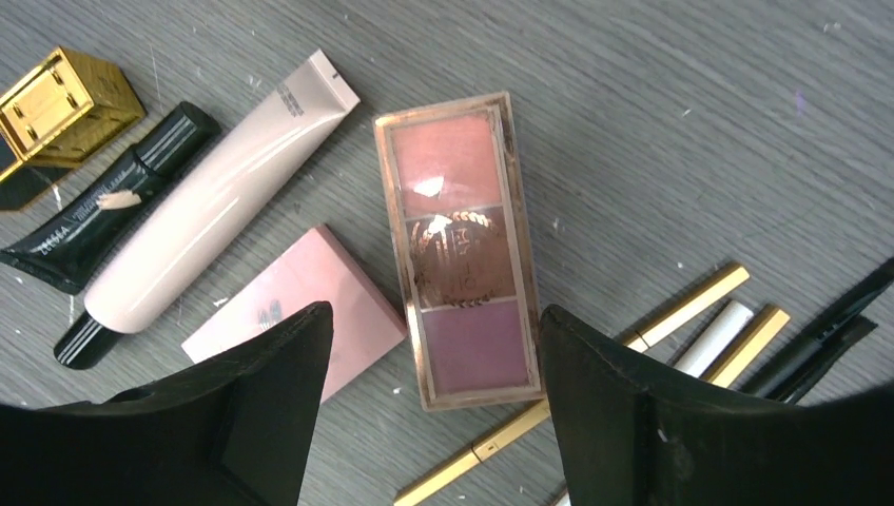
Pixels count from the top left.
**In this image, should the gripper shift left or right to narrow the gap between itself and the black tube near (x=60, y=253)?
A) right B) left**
B) left

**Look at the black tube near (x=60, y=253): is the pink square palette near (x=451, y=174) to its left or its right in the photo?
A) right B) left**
A) right

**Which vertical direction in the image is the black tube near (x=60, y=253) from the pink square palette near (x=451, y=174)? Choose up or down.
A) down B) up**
A) down

